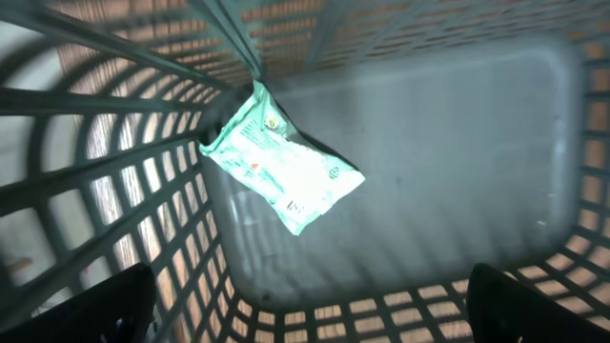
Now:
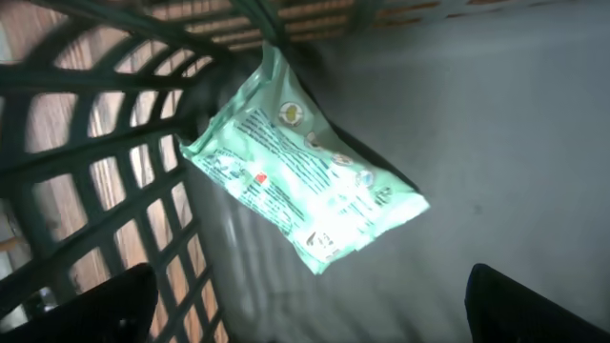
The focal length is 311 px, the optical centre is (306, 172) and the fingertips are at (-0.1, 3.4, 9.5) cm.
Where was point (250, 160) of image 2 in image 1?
[247, 154]
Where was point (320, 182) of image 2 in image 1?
[293, 166]
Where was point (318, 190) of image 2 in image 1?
[292, 171]
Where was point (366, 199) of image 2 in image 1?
[324, 175]
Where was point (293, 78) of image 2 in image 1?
[272, 101]
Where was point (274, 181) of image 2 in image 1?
[263, 167]
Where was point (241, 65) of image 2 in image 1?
[237, 95]
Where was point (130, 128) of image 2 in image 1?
[162, 138]
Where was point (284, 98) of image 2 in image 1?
[267, 113]
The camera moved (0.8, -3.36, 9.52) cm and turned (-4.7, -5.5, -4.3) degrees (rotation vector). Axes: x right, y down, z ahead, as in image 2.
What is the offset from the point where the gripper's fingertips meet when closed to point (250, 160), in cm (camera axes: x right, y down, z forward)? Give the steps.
Same point in image 1: (247, 154)
Lens distortion: small
With the camera's turn undone = (247, 154) rotated by (4.7, 5.5, 4.3) degrees = (280, 125)
Shift in y = 125 - 160 = -35 px
Pixels from centre = 125 - 172 = -47 px
Depth = (focal length × move down - pixels from centre × move ahead) / shift = (311 × (-3.36) - (-47) × 9.52) / (-35) = (-1044.96 - (-447.44)) / (-35) = -597.52 / (-35) = 17.1 cm
Right of the camera = (x - centre x) × depth / focal length = (250 - 306) × 17.1 / 311 = -3.1 cm
Down from the camera = (y - centre y) × depth / focal length = (160 - 172) × 17.1 / 311 = -0.7 cm
From the fingertips = (right, down, depth) - fingertips = (-3.1, -0.7, 17.1) - (-0.1, 3.4, 9.5) = (-3.0, -4.1, 7.6) cm
If I closed now, would that point be between the fingertips? no
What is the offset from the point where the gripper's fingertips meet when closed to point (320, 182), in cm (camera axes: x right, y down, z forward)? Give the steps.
Same point in image 1: (293, 166)
Lens distortion: small
With the camera's turn undone = (293, 166) rotated by (4.7, 5.5, 4.3) degrees = (324, 141)
Shift in y = 141 - 182 = -41 px
Pixels from centre = 141 - 172 = -31 px
Depth = (focal length × move down - pixels from centre × move ahead) / shift = (311 × (-3.36) - (-31) × 9.52) / (-41) = (-1044.96 - (-295.12)) / (-41) = -749.84 / (-41) = 18.3 cm
Right of the camera = (x - centre x) × depth / focal length = (320 - 306) × 18.3 / 311 = 0.8 cm
Down from the camera = (y - centre y) × depth / focal length = (182 - 172) × 18.3 / 311 = 0.6 cm
From the fingertips = (right, down, depth) - fingertips = (0.8, 0.6, 18.3) - (-0.1, 3.4, 9.5) = (0.9, -2.8, 8.8) cm
If I closed now, would that point be between the fingertips? no
